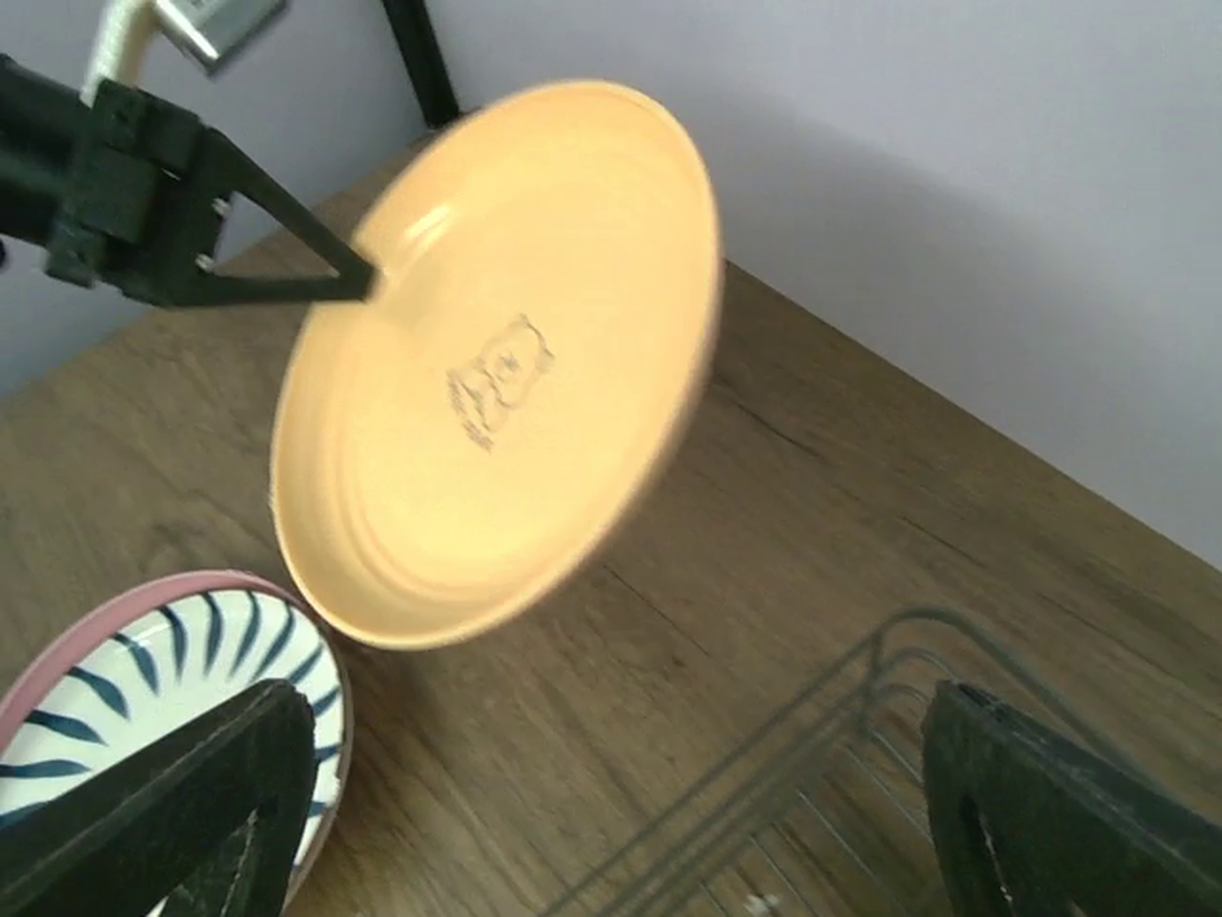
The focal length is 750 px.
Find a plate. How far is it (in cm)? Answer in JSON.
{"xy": [478, 419], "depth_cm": 26.0}
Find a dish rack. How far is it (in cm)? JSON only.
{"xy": [804, 822], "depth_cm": 34.9}
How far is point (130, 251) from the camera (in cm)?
25.5
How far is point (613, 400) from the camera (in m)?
0.225
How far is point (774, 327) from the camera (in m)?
0.510
